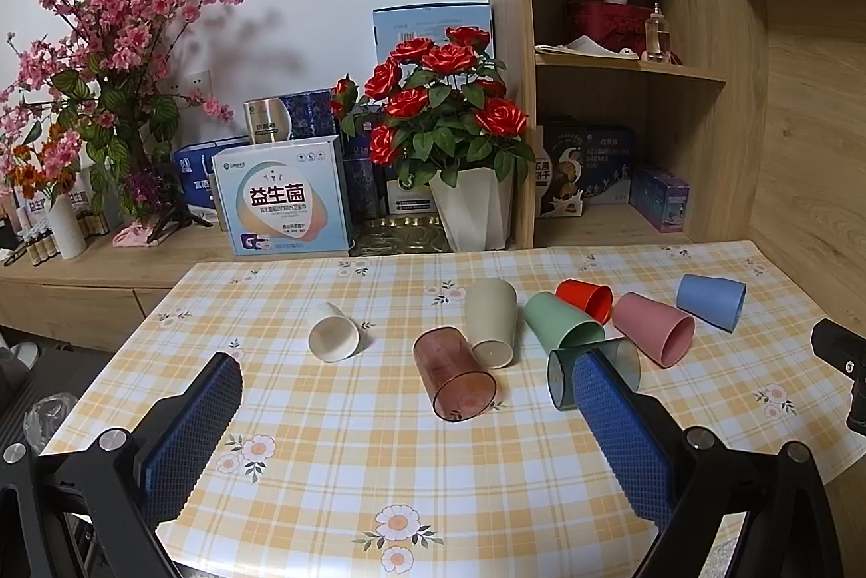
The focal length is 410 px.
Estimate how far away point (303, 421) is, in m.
0.416
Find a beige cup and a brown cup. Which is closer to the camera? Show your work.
Beige cup: pixel (490, 299), depth ≈ 50.3 cm
Brown cup: pixel (460, 389), depth ≈ 38.6 cm
Comparison: 38.6 < 50.3
Closer to the camera: brown cup
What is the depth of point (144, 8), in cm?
67.9
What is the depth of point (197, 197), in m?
1.050
